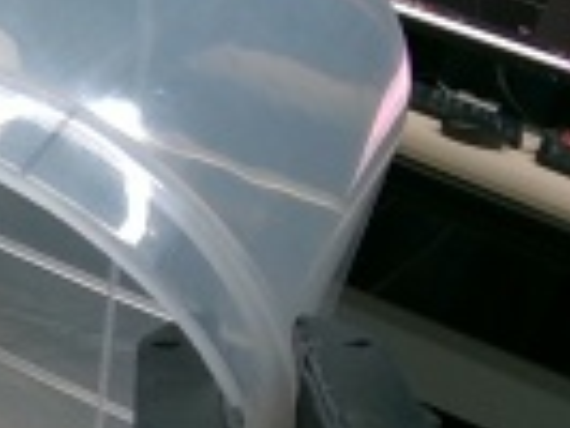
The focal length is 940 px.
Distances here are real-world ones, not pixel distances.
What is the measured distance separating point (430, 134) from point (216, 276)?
117.1 cm

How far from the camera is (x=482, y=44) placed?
1508 millimetres

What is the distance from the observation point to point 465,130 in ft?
4.223

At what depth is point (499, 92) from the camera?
5.094 feet

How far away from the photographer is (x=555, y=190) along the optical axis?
1189mm

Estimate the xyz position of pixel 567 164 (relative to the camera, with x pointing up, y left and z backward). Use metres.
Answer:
(0.061, -0.374, -1.315)

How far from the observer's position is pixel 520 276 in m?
1.944

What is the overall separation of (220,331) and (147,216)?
1.5 centimetres

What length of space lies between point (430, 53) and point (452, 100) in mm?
124

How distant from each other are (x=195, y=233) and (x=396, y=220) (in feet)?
5.922

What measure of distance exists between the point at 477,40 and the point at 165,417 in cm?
147.3

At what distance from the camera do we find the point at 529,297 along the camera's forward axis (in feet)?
6.418

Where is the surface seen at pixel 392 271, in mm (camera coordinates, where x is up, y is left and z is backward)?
(-122, -213, -1929)

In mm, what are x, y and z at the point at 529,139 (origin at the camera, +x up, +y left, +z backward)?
(107, -360, -1469)

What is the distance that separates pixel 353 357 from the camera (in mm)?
104

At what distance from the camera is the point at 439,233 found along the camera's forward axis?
6.247ft

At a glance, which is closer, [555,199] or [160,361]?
[160,361]

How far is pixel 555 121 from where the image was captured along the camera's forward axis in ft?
5.088

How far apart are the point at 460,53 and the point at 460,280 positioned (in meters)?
0.556
